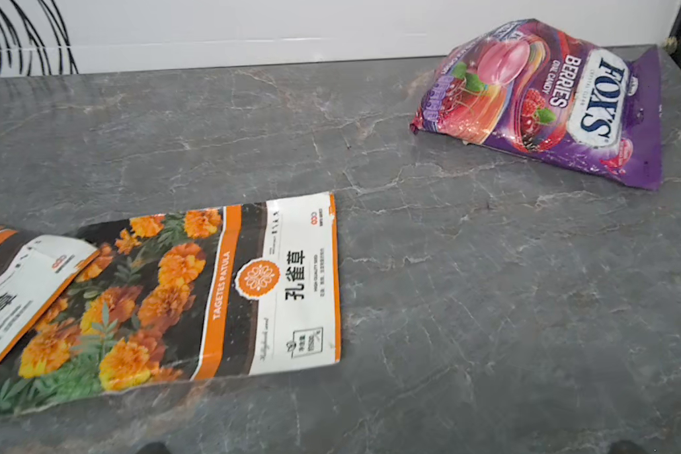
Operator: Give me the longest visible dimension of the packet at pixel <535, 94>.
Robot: I'd say 15.7 centimeters.
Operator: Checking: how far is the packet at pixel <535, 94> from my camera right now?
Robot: The depth is 31.3 centimeters.
